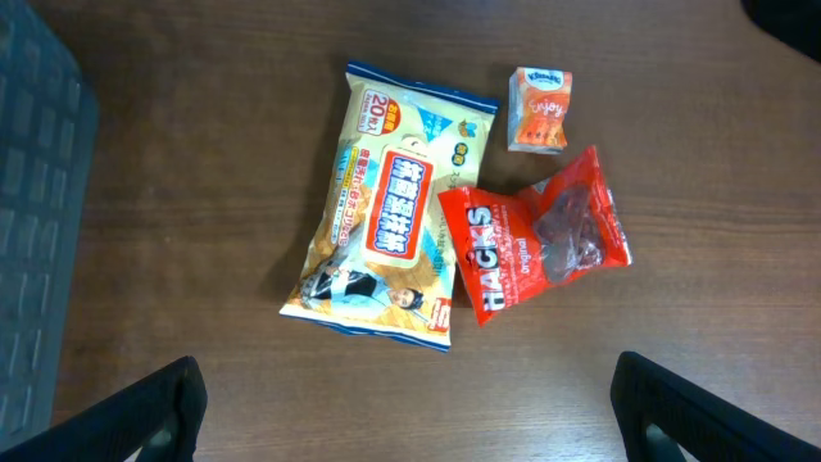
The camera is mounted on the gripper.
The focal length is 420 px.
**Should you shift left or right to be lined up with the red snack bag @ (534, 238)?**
Right

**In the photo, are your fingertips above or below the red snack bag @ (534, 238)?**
Below

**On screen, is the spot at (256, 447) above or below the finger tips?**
Below

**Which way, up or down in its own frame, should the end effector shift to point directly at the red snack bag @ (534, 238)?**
Down

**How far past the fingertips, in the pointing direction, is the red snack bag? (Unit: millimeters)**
237 mm

